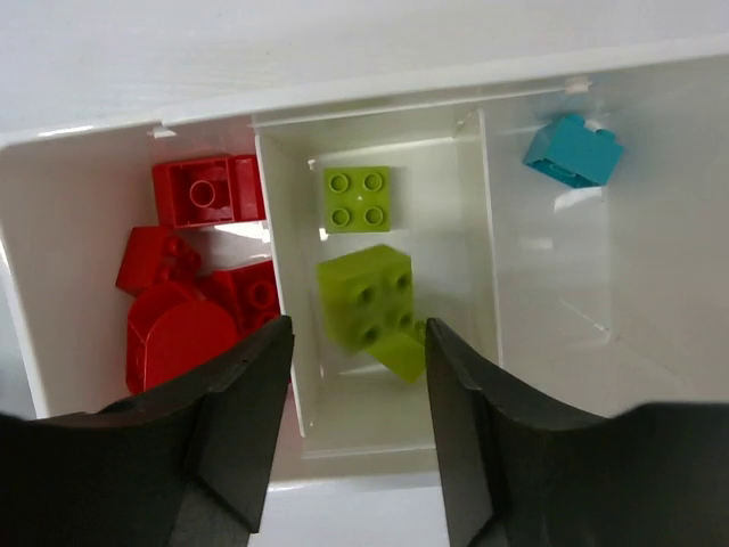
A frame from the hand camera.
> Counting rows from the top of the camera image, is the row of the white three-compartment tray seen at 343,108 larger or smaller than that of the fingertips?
smaller
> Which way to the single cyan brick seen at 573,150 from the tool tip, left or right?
right
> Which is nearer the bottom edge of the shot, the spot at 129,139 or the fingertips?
the fingertips
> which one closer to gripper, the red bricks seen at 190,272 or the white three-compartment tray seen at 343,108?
the white three-compartment tray
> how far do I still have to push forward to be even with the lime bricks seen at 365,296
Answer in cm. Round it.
around 4 cm
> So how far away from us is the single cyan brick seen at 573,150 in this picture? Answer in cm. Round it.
around 20 cm
